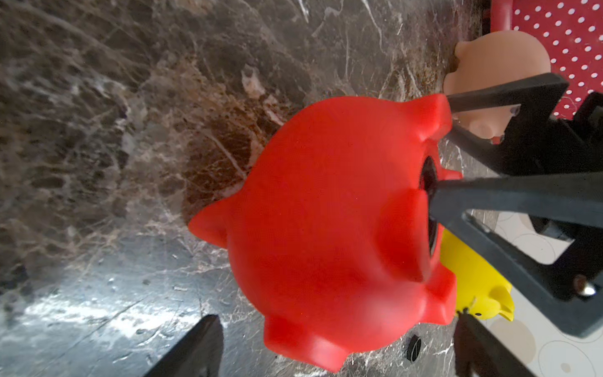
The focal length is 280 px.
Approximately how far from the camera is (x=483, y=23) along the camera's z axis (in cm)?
38.1

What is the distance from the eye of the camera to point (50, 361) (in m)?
0.125

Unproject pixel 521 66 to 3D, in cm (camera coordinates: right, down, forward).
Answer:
(23.3, -12.1, 26.2)

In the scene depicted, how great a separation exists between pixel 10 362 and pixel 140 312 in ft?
0.129

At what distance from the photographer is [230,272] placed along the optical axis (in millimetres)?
172

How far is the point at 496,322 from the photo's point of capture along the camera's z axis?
2.339 feet

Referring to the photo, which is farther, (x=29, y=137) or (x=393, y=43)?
(x=393, y=43)

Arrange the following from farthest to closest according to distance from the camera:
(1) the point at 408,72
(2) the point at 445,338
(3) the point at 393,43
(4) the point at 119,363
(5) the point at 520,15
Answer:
(2) the point at 445,338
(5) the point at 520,15
(1) the point at 408,72
(3) the point at 393,43
(4) the point at 119,363

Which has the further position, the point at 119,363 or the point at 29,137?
the point at 119,363

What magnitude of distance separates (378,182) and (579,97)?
0.472 meters

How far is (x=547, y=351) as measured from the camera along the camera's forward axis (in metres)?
0.631

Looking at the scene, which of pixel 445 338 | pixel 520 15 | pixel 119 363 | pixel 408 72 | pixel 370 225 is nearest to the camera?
pixel 370 225

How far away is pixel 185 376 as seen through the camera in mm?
80

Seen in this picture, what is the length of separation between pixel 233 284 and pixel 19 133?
11.3cm

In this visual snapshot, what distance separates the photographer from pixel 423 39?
268 mm

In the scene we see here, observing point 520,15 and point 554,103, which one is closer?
point 554,103

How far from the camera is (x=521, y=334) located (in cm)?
67.1

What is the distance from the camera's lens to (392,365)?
37.7cm

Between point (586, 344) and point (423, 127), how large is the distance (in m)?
0.866

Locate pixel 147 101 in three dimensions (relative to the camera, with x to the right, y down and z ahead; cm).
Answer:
(-6.4, -3.5, 12.5)

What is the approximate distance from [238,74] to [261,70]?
0.046 feet

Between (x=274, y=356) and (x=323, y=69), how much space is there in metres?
0.194

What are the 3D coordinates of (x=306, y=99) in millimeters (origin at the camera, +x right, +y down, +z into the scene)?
(4, -55, 182)
